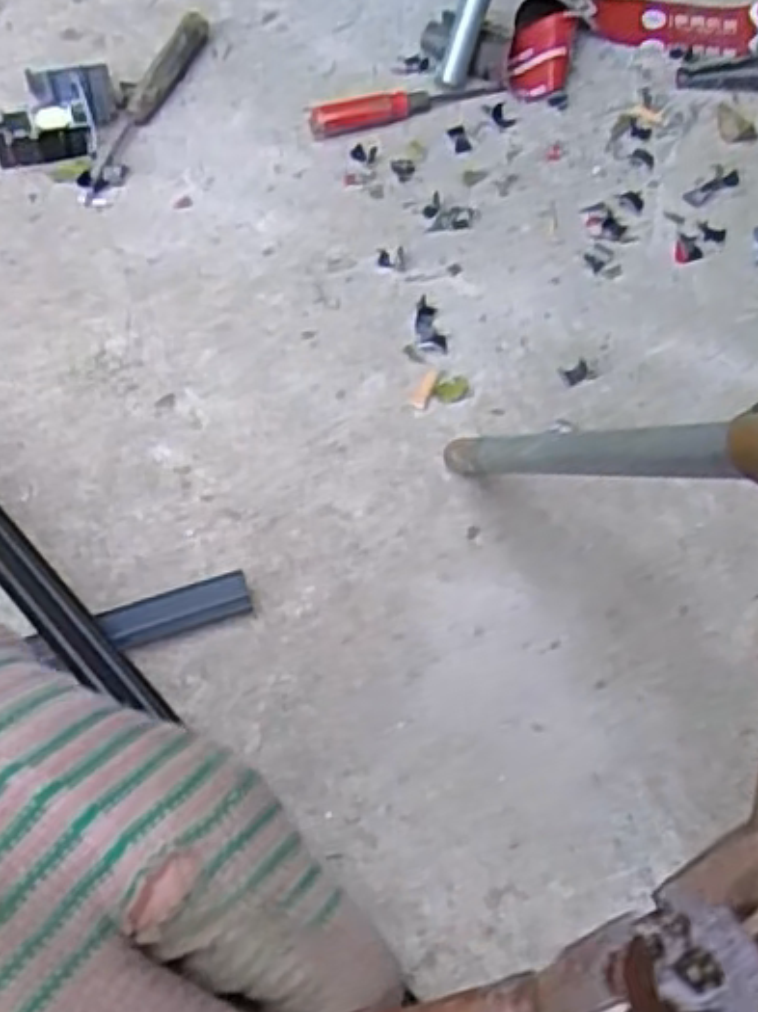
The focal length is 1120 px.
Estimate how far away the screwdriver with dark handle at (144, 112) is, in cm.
97.6
